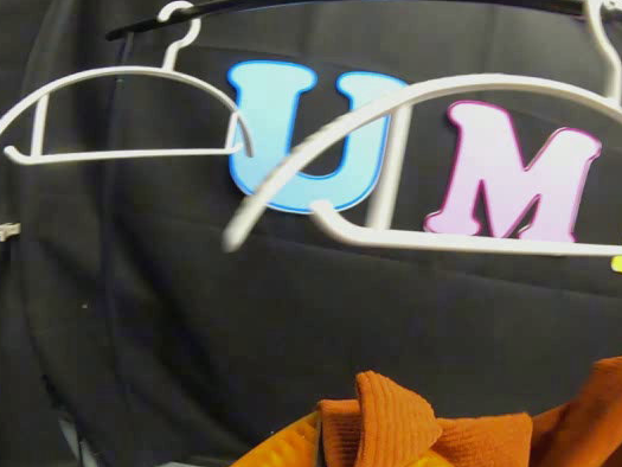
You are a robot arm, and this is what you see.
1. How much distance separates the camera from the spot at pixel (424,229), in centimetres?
approximately 70.5 cm
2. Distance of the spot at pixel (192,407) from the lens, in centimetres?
approximately 87.4 cm
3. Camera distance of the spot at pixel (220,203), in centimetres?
approximately 69.5 cm
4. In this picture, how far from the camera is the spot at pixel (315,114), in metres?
approximately 0.677 m
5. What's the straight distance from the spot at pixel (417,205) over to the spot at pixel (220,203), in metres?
approximately 0.371 m
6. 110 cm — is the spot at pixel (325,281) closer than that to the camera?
yes
